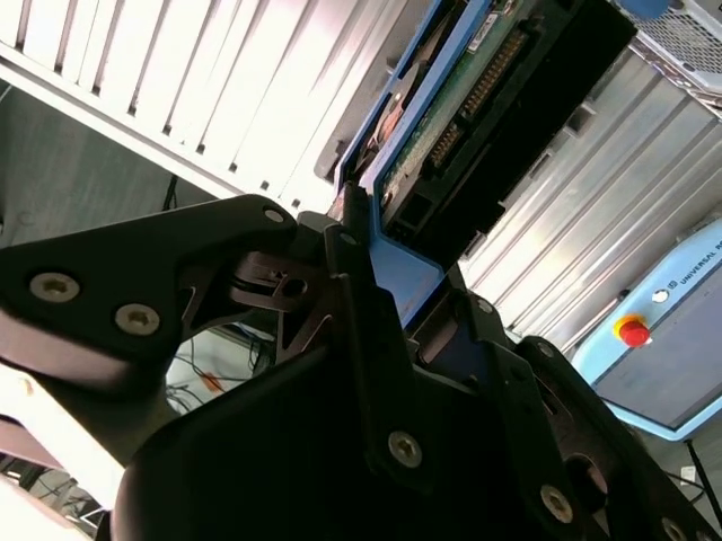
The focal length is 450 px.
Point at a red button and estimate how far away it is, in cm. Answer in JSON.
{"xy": [635, 335], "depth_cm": 50.0}
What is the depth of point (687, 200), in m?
0.482
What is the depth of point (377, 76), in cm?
43.8
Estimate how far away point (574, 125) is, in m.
0.413
